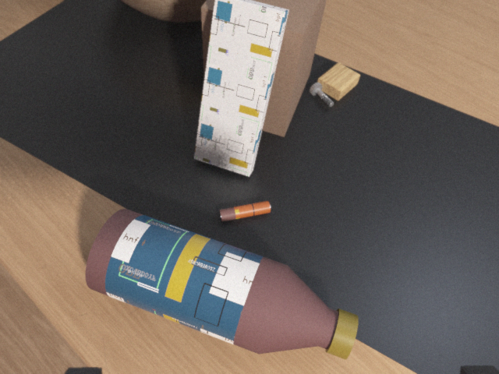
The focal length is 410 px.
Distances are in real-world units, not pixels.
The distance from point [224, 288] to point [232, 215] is 0.099 m.
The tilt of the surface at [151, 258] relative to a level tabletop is 13°.
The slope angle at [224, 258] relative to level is 20°.
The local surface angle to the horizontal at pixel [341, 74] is 0°.
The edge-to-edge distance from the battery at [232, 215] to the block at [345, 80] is 0.159 m.
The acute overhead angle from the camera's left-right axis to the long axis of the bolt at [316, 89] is 58°.
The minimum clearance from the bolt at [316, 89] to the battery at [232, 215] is 0.141 m.
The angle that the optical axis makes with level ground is 55°.
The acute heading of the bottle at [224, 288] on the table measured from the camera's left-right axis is 20°.
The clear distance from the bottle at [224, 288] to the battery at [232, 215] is 0.039 m.
